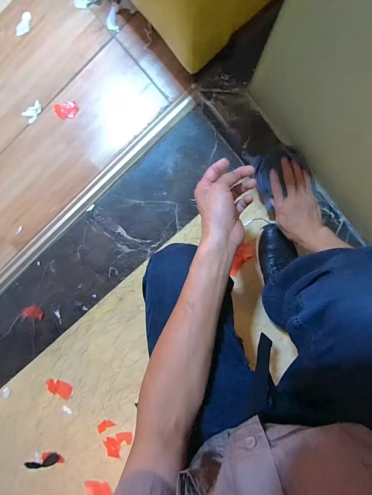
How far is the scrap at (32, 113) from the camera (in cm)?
64.7
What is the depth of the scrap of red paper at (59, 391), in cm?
75.2
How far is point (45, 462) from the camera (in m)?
0.792
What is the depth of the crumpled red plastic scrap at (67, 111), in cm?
65.0
